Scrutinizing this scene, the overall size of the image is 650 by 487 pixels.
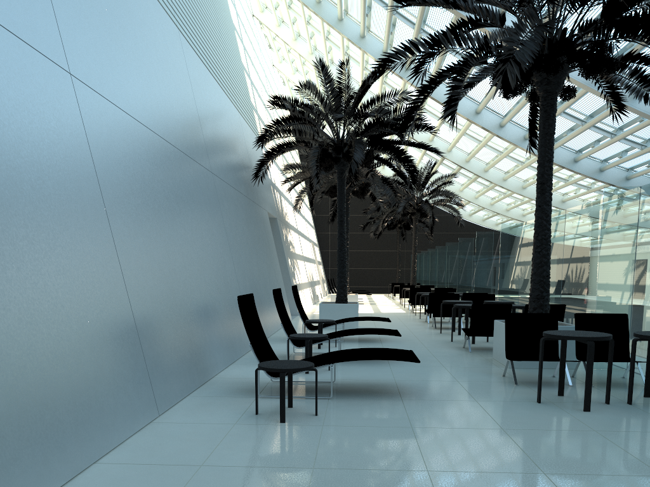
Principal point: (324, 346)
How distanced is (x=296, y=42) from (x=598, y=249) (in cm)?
2085

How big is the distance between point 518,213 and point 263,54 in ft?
52.9

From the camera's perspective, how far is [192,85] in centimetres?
990

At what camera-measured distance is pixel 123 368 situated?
4.88 metres

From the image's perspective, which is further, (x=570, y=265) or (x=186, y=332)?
(x=570, y=265)

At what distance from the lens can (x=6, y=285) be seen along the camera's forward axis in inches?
138

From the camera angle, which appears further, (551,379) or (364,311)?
(364,311)

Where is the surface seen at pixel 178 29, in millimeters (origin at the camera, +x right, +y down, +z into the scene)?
(-2604, -5646, 9850)

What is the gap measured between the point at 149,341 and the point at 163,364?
35 centimetres

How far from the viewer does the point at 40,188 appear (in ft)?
13.6

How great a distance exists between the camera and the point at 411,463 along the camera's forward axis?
4.13m

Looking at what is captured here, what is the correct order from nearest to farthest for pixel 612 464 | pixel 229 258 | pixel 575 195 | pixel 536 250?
1. pixel 612 464
2. pixel 536 250
3. pixel 229 258
4. pixel 575 195

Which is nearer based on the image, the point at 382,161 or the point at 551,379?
the point at 551,379

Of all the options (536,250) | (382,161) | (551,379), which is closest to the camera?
(551,379)

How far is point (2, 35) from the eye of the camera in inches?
160

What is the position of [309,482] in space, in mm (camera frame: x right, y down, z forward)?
(-105, 922, 3734)

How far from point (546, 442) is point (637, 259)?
467 centimetres

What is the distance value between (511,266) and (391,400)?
8.78 meters

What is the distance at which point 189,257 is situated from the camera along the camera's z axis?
755 cm

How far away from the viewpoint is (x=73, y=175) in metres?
4.71

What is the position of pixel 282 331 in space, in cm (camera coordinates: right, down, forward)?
(-103, -35, 1336)

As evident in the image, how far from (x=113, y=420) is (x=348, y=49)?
2194 centimetres

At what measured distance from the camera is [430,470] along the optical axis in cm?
398
